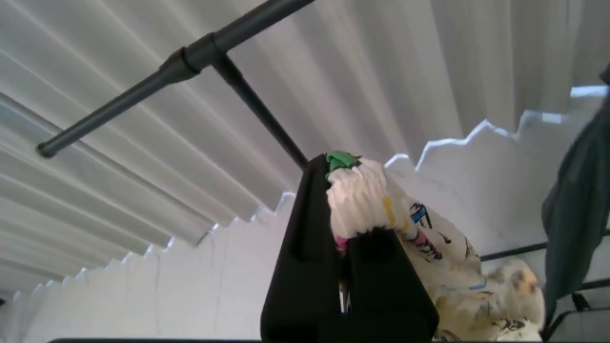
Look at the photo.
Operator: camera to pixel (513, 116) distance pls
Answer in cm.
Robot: 121cm
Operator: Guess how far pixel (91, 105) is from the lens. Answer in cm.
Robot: 115cm
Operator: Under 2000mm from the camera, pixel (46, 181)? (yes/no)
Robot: Yes
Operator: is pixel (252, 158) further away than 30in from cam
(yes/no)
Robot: Yes
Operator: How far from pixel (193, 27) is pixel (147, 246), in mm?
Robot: 1539mm
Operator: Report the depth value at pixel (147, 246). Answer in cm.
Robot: 199cm
